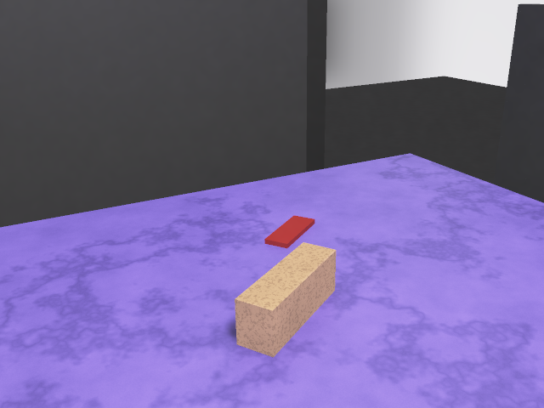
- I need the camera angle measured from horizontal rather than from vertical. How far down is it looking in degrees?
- 22 degrees
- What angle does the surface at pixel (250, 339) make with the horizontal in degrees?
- 90 degrees
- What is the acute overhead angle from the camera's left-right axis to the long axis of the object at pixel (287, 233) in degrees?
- 62 degrees
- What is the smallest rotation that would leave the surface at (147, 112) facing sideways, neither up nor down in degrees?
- 0 degrees
